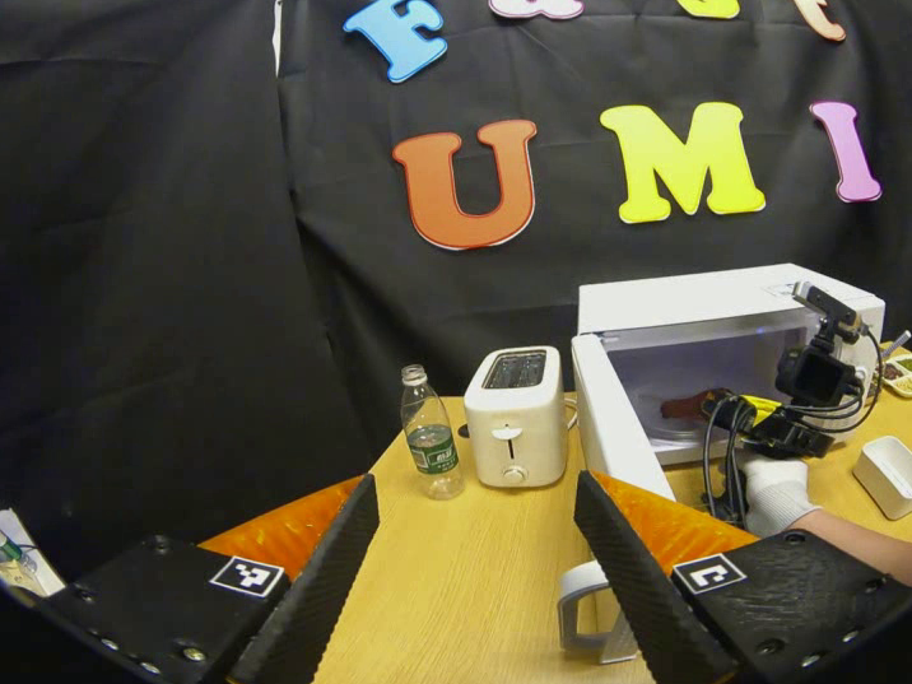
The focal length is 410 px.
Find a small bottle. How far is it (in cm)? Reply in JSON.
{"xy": [429, 433], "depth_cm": 46.0}
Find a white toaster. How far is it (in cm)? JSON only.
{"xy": [515, 392], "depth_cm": 48.3}
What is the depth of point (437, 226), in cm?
81.9
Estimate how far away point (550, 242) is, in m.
0.81
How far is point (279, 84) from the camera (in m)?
0.74
